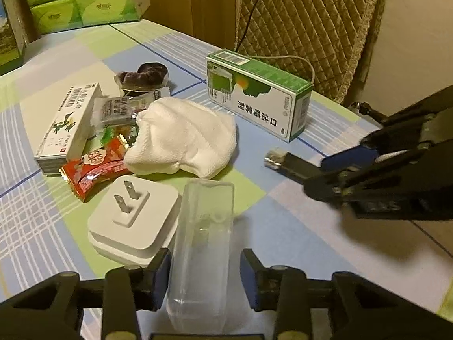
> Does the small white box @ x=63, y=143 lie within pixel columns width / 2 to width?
no
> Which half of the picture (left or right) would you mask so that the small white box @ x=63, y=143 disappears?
left
